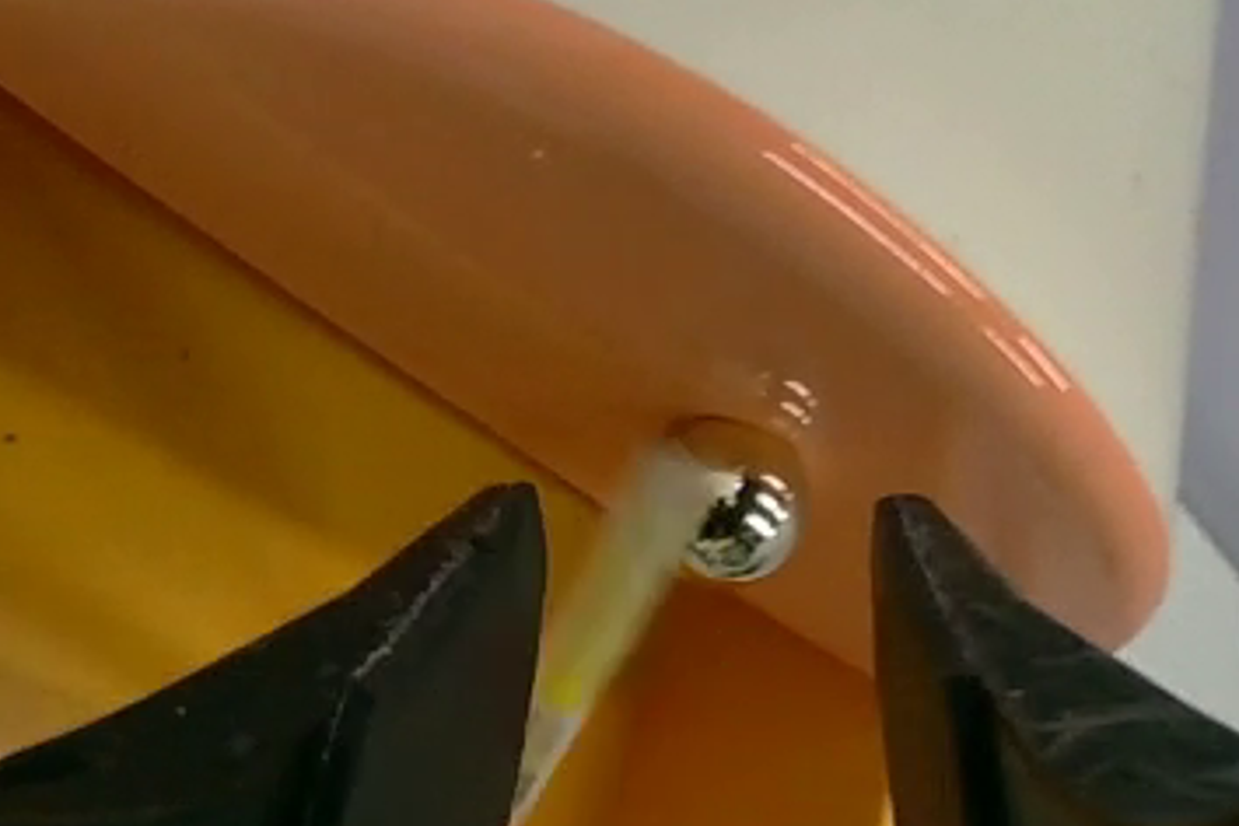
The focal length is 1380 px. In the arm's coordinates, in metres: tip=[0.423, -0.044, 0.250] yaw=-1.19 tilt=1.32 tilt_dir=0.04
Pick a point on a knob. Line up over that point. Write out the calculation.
Knob: pixel (740, 523)
Spot straight below the gripper: (120, 593)
Offset right in the picture ≈ 0.023 m
Offset up in the picture ≈ 0.004 m
Picture right, in the arm's axes = (cos(yaw), sin(yaw)) = (cos(-1.19), sin(-1.19)) = (0.372, -0.928)
Picture up, in the arm's axes = (-sin(yaw), cos(yaw)) = (0.928, 0.372)
Move = offset right · picture right + offset up · picture up = 0.023 · (0.372, -0.928) + 0.004 · (0.928, 0.372) = (0.012, -0.020) m
Target = tip + move = (0.423, -0.044) + (0.012, -0.020) = (0.435, -0.064) m
Distance to move = √(0.012² + (-0.020)²) = 0.023 m
Already lined up (within 0.02 m)? 0.023 ≥ 0.02, so no
